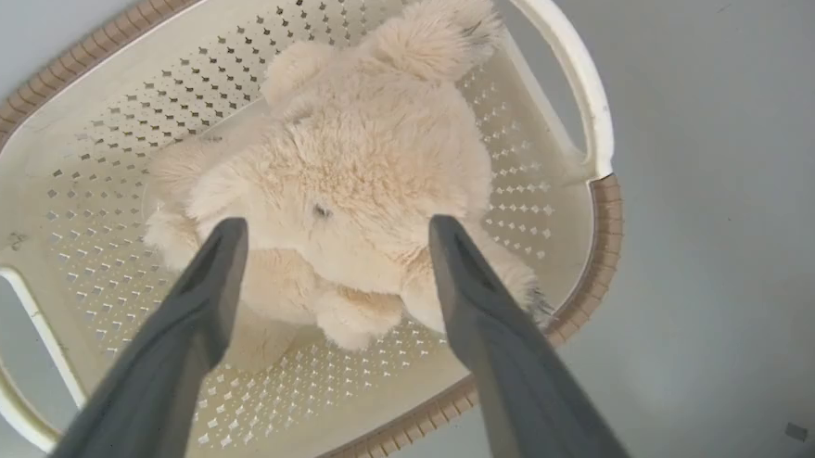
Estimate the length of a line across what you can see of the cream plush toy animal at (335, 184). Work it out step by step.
Real size ≈ 17.0 cm
Endpoints: (146, 227), (486, 150)
Size in pixels = √((486 − 146)² + (227 − 150)²) = 349 px
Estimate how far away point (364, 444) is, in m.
0.214
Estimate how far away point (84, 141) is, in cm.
27.0
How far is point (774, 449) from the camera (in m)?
0.351
